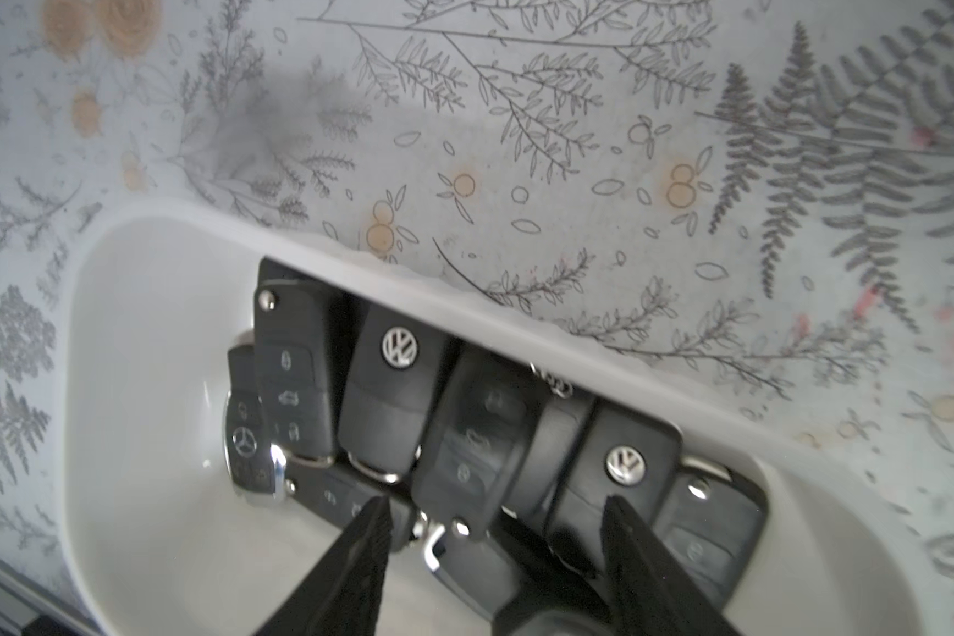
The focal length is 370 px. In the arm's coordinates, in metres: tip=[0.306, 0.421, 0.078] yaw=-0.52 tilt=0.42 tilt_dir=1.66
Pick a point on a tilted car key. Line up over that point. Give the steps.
Tilted car key: pixel (477, 444)
Spot straight below the gripper: (515, 466)
Offset right in the picture: about -0.013 m
Offset up in the picture: about 0.005 m
Picture right, in the arm's axes = (cos(yaw), sin(yaw)) = (cos(-0.52), sin(-0.52)) = (0.868, -0.497)
Picture up, in the arm's axes = (-sin(yaw), cos(yaw)) = (0.497, 0.868)
Move = offset right * picture right + offset up * picture up = -0.013 * (0.868, -0.497) + 0.005 * (0.497, 0.868) = (-0.009, 0.011) m
Target = tip + move = (0.306, 0.421) + (-0.009, 0.011) = (0.297, 0.432) m
Length of the move = sqrt((-0.009)^2 + 0.011^2) = 0.014 m
Already lined up (within 0.02 m)? 0.014 < 0.02, so yes
